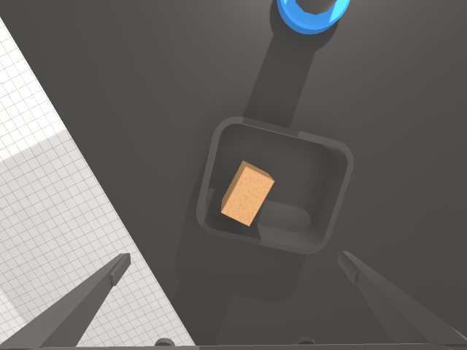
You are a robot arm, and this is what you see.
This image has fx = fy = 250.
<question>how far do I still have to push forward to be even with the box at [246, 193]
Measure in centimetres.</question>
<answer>About 18.9 centimetres.</answer>
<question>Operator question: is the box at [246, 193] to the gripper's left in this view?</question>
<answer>No.</answer>
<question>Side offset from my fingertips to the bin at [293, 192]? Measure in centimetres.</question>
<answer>Right: 8.9 centimetres.</answer>
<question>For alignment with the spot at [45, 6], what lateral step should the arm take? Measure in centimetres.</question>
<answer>Left: 23.9 centimetres.</answer>
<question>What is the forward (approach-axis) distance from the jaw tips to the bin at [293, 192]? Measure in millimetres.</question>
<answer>About 247 millimetres.</answer>
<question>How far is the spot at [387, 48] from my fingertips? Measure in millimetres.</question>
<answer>About 368 millimetres.</answer>
